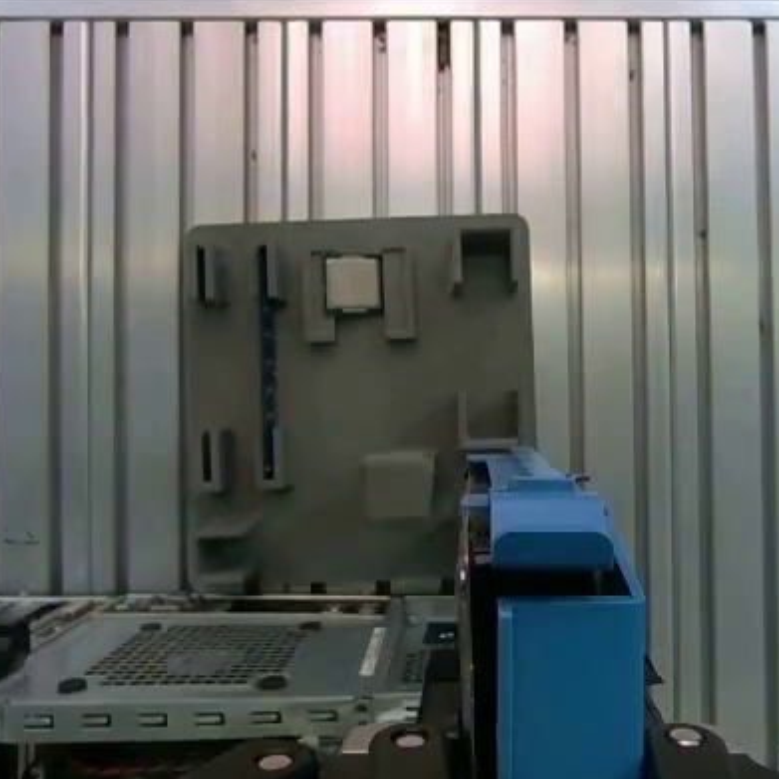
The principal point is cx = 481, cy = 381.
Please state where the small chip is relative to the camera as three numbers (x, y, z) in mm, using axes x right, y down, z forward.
(-77, -58, 471)

